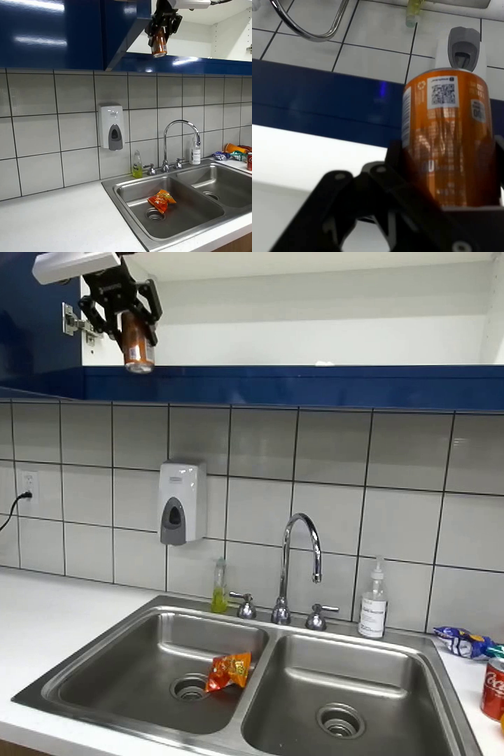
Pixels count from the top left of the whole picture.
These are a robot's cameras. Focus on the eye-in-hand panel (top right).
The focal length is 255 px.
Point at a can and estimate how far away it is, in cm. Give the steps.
Position in the image: (447, 129)
Opposite edges: (401, 137), (493, 137)
Apparent size = 493 - 401 = 92 px
Physical size: about 5.2 cm
Depth = focal length * physical size / apparent size = 255 * 5.2 / 92 = 14.4 cm
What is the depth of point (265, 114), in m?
0.238
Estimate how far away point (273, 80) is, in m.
0.256
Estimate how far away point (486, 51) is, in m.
0.766
